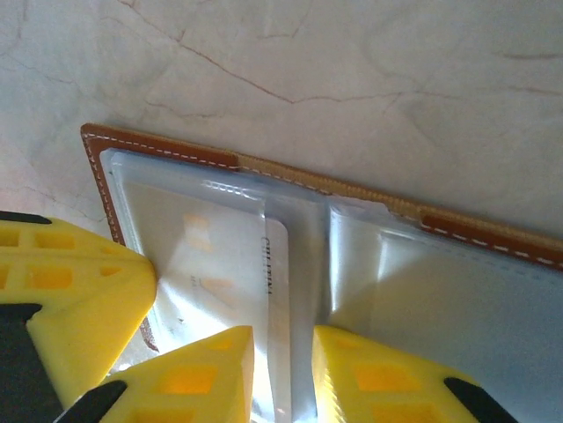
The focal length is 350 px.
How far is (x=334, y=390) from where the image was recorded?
61mm

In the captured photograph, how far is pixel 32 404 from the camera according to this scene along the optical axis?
81 millimetres

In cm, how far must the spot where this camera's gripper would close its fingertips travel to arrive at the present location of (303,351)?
0.7

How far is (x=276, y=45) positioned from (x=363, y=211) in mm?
36

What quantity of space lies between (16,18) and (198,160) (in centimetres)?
7.5

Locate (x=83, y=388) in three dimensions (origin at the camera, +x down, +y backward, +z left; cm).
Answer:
(4.5, -8.7, 5.0)

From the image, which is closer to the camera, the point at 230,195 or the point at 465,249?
the point at 465,249

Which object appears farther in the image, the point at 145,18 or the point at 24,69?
the point at 24,69

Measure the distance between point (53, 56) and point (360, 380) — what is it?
0.12 m

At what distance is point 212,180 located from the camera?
0.09 metres

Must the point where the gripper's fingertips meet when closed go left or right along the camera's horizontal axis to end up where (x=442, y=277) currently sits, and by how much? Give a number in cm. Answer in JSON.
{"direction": "right", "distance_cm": 3.1}

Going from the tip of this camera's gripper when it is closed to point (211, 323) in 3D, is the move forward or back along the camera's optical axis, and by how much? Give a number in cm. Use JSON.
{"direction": "forward", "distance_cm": 1.9}

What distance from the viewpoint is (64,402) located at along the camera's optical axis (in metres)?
0.09

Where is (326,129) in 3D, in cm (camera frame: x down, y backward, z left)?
(-1.6, -6.8, -1.0)

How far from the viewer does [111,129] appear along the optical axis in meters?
0.10

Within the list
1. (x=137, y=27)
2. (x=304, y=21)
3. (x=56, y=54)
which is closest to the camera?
(x=304, y=21)

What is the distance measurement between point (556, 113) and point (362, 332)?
0.192ft

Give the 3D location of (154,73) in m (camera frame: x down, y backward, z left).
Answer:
(-0.034, -0.085, 0.030)

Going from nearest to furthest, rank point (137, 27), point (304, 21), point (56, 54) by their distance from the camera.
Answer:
1. point (304, 21)
2. point (137, 27)
3. point (56, 54)

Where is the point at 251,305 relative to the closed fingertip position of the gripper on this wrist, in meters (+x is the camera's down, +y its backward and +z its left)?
(-0.009, -0.004, 0.009)

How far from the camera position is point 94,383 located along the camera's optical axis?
0.09 meters

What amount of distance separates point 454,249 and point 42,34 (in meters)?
0.12

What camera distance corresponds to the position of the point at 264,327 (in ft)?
0.32

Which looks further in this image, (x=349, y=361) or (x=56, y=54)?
(x=56, y=54)

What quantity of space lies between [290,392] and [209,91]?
0.293ft

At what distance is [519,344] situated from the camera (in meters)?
0.07

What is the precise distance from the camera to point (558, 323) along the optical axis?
0.06 metres
